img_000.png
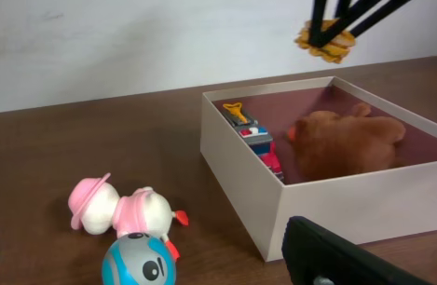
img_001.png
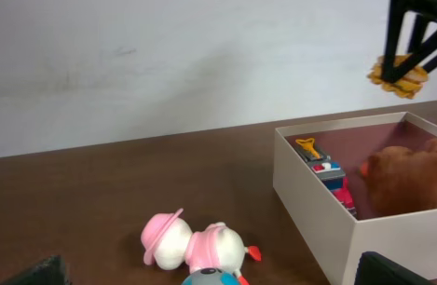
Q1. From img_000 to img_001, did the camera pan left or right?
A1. left

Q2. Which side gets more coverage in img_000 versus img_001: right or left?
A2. right

